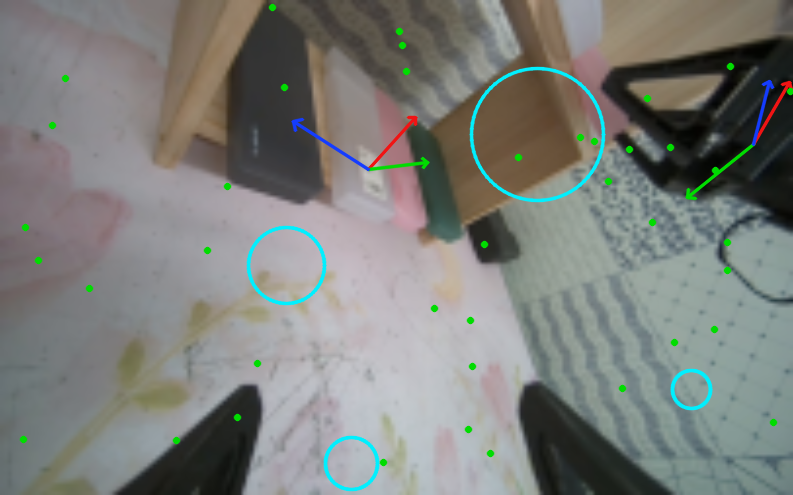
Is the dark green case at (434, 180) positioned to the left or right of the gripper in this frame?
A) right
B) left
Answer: A)
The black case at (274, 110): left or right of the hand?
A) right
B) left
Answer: B)
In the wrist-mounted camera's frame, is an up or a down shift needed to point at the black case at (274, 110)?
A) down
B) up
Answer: B)
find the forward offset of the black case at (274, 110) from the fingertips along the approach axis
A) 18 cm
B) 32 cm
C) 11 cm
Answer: A)
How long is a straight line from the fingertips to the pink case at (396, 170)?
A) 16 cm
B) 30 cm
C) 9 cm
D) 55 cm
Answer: B)
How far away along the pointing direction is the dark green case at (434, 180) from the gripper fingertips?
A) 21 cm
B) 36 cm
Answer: B)
